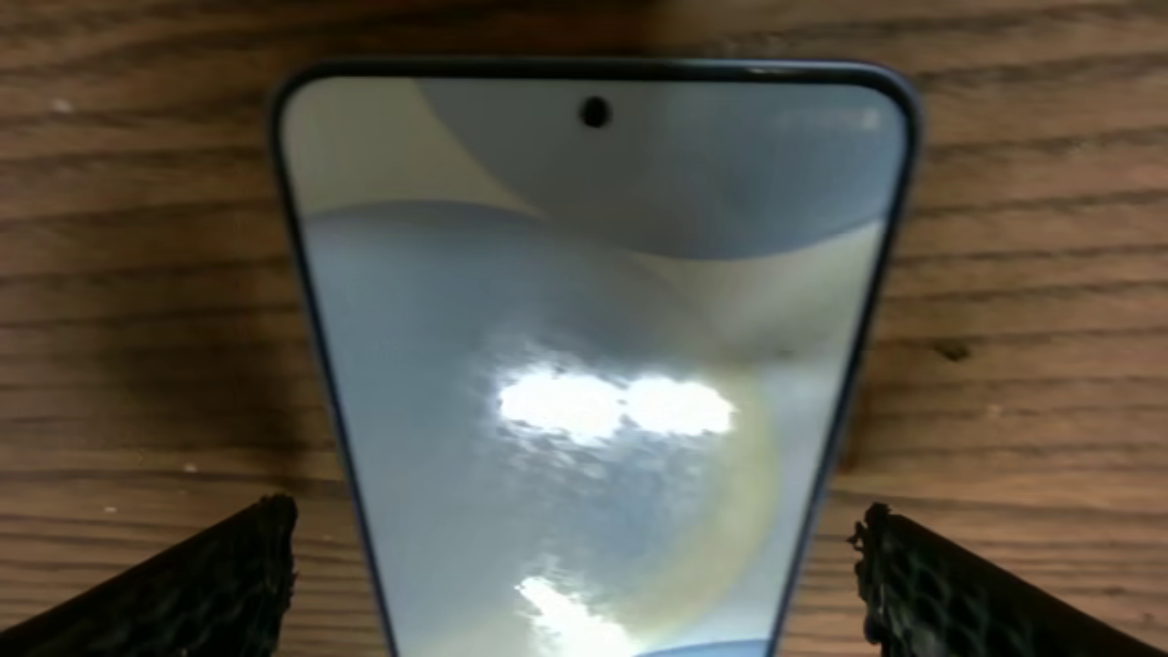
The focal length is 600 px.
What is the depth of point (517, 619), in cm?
12.1
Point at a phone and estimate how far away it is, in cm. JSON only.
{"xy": [594, 230], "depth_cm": 8.1}
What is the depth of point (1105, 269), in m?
0.085
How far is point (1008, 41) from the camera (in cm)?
7.0
